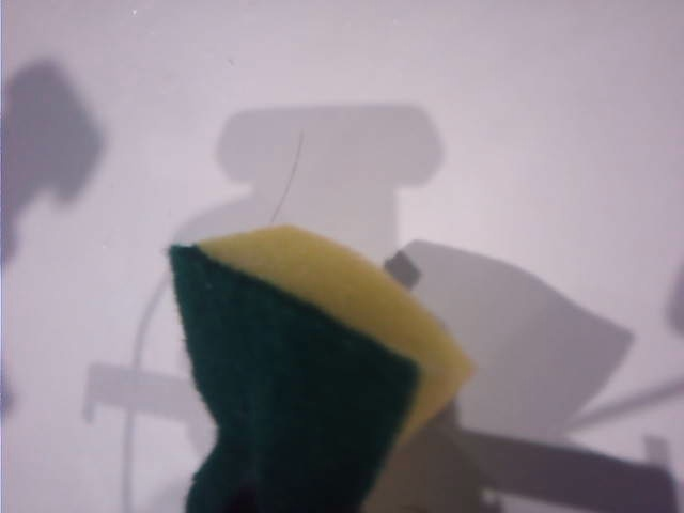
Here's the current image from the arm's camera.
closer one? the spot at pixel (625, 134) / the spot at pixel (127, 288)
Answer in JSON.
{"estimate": "spot at pixel (625, 134)"}
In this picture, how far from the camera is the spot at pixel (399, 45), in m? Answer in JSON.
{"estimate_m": 0.183}
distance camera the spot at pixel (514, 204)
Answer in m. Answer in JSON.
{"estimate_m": 0.152}
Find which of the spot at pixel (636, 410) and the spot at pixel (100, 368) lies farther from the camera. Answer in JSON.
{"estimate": "spot at pixel (100, 368)"}
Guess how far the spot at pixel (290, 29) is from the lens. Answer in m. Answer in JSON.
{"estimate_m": 0.203}
